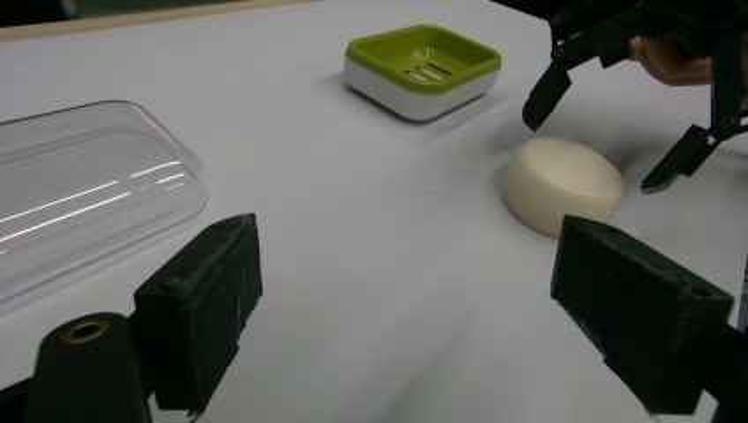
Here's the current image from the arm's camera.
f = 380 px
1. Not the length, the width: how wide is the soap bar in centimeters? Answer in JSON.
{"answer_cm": 6.4}
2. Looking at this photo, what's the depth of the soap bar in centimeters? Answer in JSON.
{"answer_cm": 21.6}
